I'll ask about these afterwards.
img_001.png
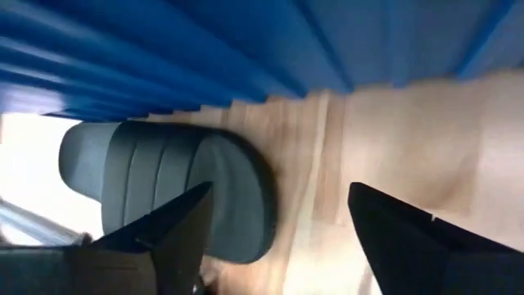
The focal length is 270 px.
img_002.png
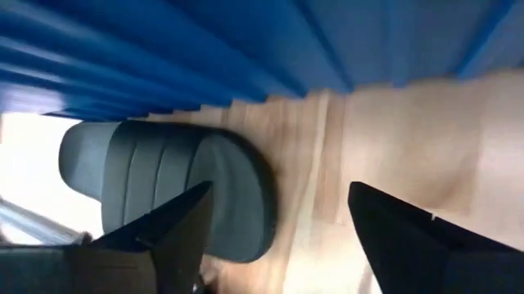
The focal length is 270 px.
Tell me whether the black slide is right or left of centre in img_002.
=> left
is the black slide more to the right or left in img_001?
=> left
